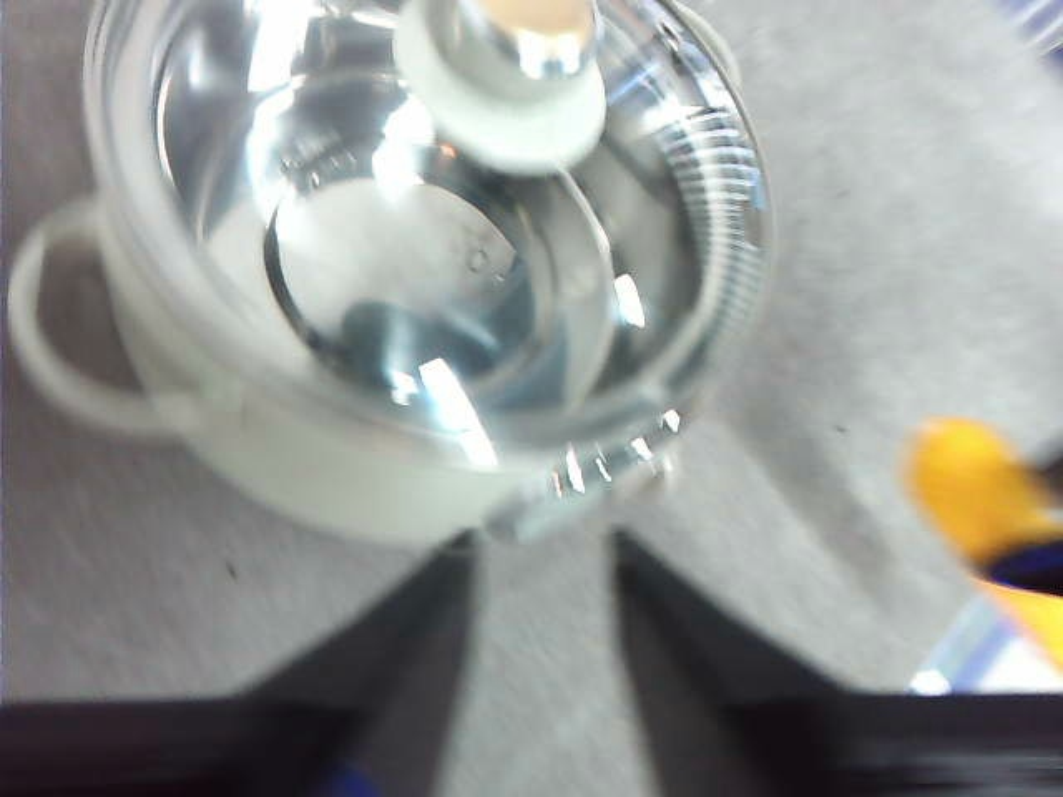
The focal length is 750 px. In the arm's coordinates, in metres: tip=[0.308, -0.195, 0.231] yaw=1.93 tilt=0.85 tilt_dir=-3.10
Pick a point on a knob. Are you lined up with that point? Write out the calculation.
Knob: pixel (499, 73)
Going straight down, the gripper lands at: (373, 671)
Error right in the image: about -0.003 m
Error up in the image: about 0.144 m
Image right, in the arm's axes = (cos(yaw), sin(yaw)) = (cos(1.93), sin(1.93)) = (-0.352, 0.936)
Image up, in the arm's axes = (-sin(yaw), cos(yaw)) = (-0.936, -0.352)
Move = error right * image right + error up * image up = -0.003 * (-0.352, 0.936) + 0.144 * (-0.936, -0.352) = (-0.134, -0.053) m
Goal = tip + move = (0.308, -0.195) + (-0.134, -0.053) = (0.174, -0.248) m
Length of the move = sqrt((-0.134)^2 + (-0.053)^2) = 0.144 m
Lined up (within 0.02 m)? 0.144 >= 0.02, so no
